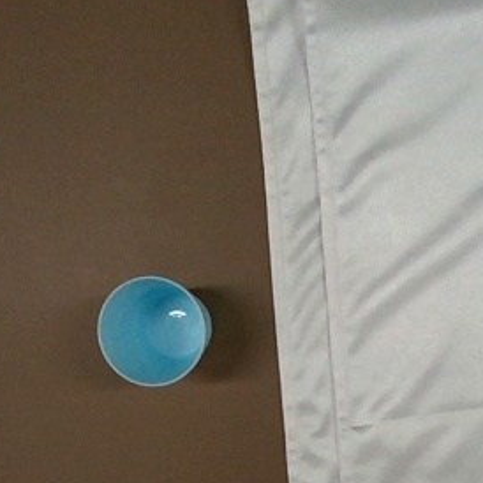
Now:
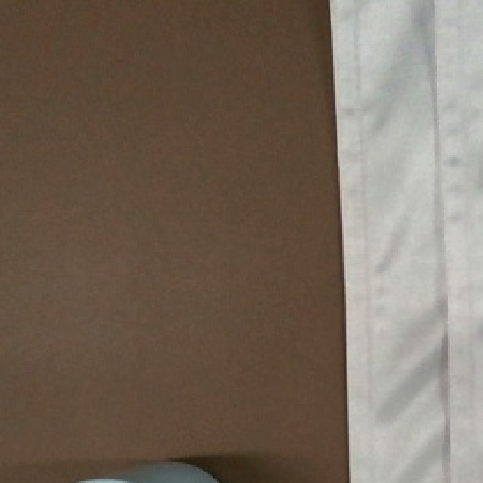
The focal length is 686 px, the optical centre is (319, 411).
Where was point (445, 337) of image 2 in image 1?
[320, 216]
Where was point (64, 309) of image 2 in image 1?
[113, 208]
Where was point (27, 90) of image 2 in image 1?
[89, 87]
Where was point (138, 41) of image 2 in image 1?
[149, 59]
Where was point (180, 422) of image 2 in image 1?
[179, 269]
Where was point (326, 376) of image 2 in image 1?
[258, 240]
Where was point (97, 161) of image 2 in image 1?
[129, 125]
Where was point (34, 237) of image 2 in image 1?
[95, 168]
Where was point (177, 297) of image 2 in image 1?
[175, 199]
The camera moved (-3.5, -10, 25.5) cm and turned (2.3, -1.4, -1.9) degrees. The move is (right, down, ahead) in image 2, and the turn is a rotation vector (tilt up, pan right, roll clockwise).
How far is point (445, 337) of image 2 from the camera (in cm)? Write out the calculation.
Same point in image 1: (320, 216)
Lens distortion: small
Corrected for the turn = (320, 216) rotated by (-2.3, 1.4, 1.9) degrees = (343, 246)
Shift in x = 343 - 445 = -102 px
Pixels from centre = 343 - 319 = 24 px
Depth = (focal length * move right - pixels from centre * move ahead) / shift = (686 * (-3.5) - 24 * 25.5) / (-102) = (-2401 - 612) / (-102) = -3013 / (-102) = 29.5 cm
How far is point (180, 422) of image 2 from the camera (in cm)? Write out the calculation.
Same point in image 1: (179, 269)
Lens distortion: small
Corrected for the turn = (179, 269) rotated by (-2.3, 1.4, 1.9) degrees = (202, 294)
Shift in y = 294 - 422 = -128 px
Pixels from centre = 294 - 411 = -117 px
Depth = (focal length * move down - pixels from centre * move ahead) / shift = (686 * (-10) - (-117) * 25.5) / (-128) = (-6860 - (-2983.5)) / (-128) = -3876.5 / (-128) = 30.3 cm
